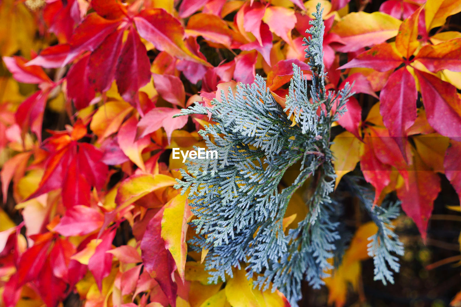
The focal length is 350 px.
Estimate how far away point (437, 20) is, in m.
0.338
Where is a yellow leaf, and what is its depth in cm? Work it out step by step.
Location: (176, 230)
Opposite edges: (176, 195), (182, 280)
Span in the image = sqrt((182 - 176)^2 + (280 - 195)^2) = 85 px
Actual span: about 7.4 cm
Depth = focal length * actual span / span in the image = 350 * 7.4 / 85 = 30.5 cm
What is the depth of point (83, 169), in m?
0.410
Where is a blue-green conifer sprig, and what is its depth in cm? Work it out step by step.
Location: (258, 175)
Opposite edges: (258, 285), (318, 6)
Span in the image = sqrt((318 - 258)^2 + (285 - 6)^2) = 285 px
Actual span: about 24.9 cm
Depth = focal length * actual span / span in the image = 350 * 24.9 / 285 = 30.6 cm
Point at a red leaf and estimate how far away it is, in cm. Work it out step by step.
Location: (398, 104)
Opposite edges: (399, 69), (400, 150)
Span in the image = sqrt((400 - 399)^2 + (150 - 69)^2) = 81 px
Actual span: about 7.4 cm
Depth = focal length * actual span / span in the image = 350 * 7.4 / 81 = 32.0 cm
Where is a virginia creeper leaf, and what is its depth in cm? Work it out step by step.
Location: (159, 258)
Opposite edges: (151, 219), (172, 306)
Span in the image = sqrt((172 - 151)^2 + (306 - 219)^2) = 89 px
Actual span: about 8.3 cm
Depth = focal length * actual span / span in the image = 350 * 8.3 / 89 = 32.6 cm
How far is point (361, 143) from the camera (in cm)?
35.2
